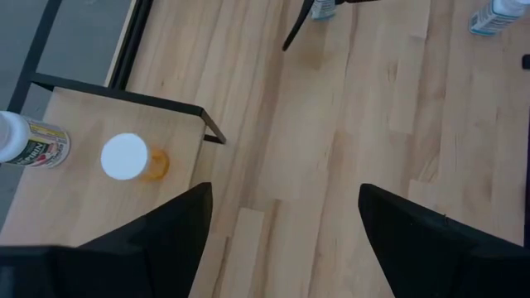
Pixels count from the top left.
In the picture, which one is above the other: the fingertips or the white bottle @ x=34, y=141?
In the picture, the white bottle @ x=34, y=141 is above the fingertips.

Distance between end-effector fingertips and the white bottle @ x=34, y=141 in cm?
29.2cm.

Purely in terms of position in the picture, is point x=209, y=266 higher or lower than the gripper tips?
In the picture, point x=209, y=266 appears lower than the gripper tips.

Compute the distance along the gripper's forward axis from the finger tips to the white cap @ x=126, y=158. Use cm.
The white cap @ x=126, y=158 is 13.3cm ahead.

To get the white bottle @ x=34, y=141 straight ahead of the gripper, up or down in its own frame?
It's down in the gripper's frame.

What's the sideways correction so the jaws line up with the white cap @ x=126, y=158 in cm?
Probably 14.1cm left.

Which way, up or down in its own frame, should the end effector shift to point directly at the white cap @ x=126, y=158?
Shift down.

